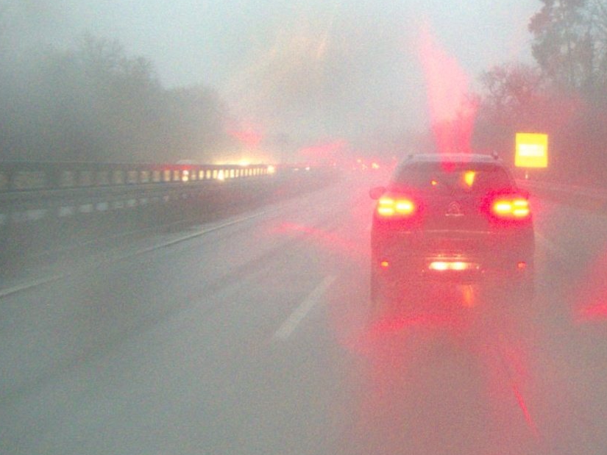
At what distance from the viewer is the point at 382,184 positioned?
38.8 feet

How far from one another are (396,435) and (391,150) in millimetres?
5386

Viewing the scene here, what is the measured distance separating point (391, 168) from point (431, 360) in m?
1.85

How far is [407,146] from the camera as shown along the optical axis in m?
11.8

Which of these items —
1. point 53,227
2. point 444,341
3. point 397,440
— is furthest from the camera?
point 53,227

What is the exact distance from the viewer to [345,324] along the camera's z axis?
11848mm

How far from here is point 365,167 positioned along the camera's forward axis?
461 inches

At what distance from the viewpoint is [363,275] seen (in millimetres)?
11906

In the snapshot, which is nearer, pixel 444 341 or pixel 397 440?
pixel 397 440

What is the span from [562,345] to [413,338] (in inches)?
58.8

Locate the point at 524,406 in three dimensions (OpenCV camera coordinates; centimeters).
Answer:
(216, 168, 1159)

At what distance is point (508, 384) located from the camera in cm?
1162

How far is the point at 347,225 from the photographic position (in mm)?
11970

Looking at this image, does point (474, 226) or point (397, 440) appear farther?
point (474, 226)

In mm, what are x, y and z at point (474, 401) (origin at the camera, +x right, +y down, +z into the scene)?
(1685, 1644, 11715)

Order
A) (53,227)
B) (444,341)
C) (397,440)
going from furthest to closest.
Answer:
1. (53,227)
2. (444,341)
3. (397,440)

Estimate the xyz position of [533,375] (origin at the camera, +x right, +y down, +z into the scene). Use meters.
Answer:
(2.29, 1.41, 11.75)

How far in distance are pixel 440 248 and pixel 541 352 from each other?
55.5 inches

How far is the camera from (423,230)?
11748 millimetres

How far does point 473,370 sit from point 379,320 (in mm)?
1036

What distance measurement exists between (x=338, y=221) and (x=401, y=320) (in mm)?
1124

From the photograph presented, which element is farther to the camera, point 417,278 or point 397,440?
point 417,278

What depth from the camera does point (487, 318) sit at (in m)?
11.6
